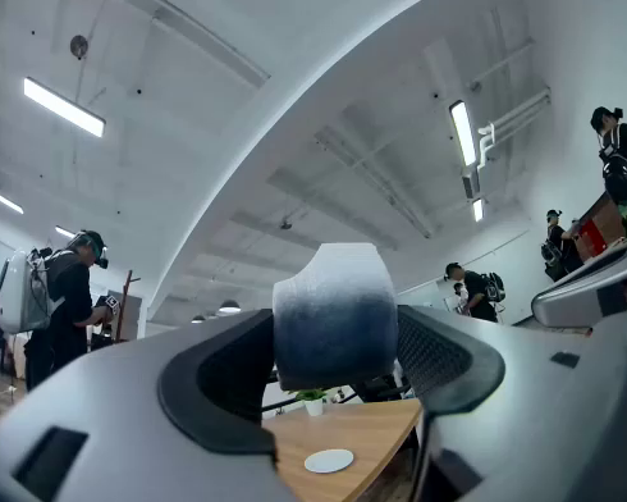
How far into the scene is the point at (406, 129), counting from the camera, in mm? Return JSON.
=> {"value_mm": 2174}
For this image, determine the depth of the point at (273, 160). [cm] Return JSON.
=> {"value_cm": 107.1}
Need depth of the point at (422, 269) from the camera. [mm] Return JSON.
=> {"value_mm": 5739}
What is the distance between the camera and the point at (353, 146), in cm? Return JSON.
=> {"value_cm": 235.5}
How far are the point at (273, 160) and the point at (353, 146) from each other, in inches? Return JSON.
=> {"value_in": 69.0}
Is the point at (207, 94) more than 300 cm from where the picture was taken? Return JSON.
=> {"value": false}
